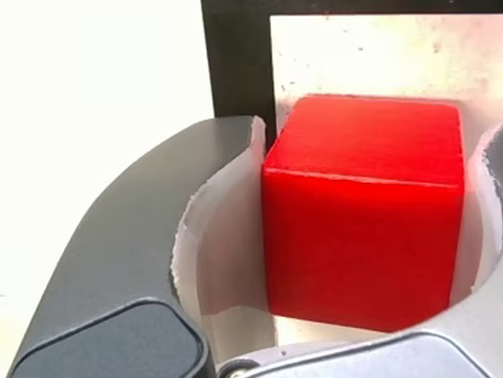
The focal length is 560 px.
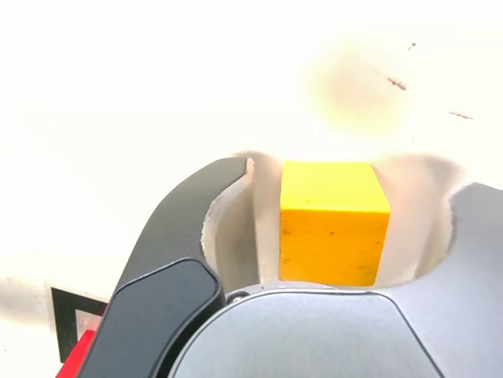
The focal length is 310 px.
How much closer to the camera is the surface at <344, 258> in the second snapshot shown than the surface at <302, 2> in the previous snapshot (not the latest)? 25 mm.
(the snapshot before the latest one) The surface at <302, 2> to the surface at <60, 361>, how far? 103 mm.
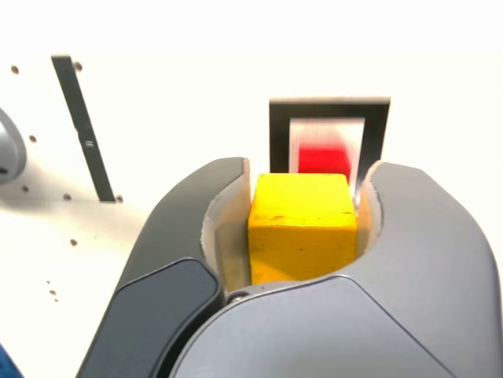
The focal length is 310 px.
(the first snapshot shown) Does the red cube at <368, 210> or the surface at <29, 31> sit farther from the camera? The surface at <29, 31>.
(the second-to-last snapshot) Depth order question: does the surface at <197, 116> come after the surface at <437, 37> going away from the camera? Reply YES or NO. YES.
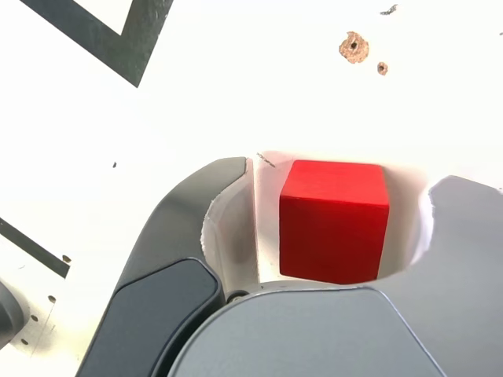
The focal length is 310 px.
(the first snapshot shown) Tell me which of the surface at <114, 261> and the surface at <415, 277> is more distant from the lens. The surface at <415, 277>.
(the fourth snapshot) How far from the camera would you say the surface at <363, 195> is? 116 mm.
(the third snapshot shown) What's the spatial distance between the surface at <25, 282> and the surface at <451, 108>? 549 mm.
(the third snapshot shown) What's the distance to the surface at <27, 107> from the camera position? 295 mm.
